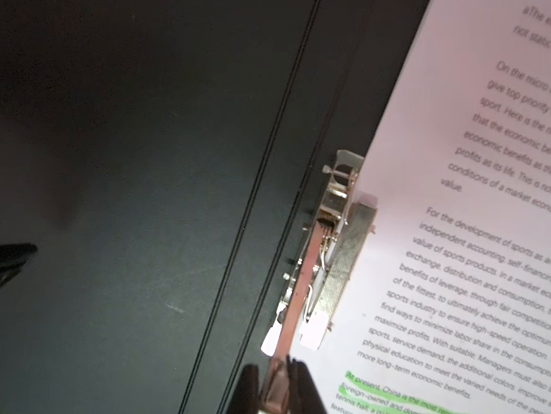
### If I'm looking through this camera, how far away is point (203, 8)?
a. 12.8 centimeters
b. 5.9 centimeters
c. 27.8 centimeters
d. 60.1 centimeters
a. 12.8 centimeters

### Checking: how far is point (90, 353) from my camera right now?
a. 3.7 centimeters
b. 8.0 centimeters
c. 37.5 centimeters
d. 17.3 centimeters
d. 17.3 centimeters

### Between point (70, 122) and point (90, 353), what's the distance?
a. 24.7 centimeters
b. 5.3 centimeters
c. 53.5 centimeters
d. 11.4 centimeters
d. 11.4 centimeters

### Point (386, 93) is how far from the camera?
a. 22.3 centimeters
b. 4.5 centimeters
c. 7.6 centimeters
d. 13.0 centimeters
d. 13.0 centimeters

